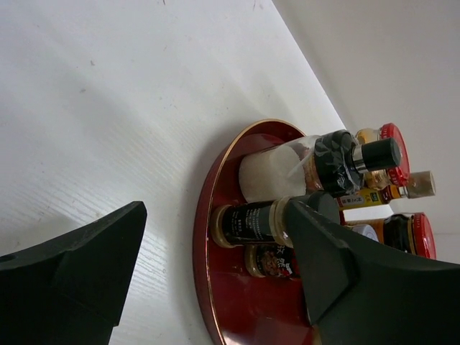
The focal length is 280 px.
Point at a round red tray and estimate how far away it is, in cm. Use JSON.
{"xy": [246, 310], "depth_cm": 27.1}
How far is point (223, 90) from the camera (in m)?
0.312
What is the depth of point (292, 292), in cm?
33.5
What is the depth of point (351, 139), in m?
0.241
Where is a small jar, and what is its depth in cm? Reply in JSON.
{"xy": [254, 223], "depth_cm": 22.2}
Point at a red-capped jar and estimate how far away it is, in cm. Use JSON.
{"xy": [376, 180], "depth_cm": 27.5}
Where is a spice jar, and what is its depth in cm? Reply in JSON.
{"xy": [329, 162], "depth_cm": 22.9}
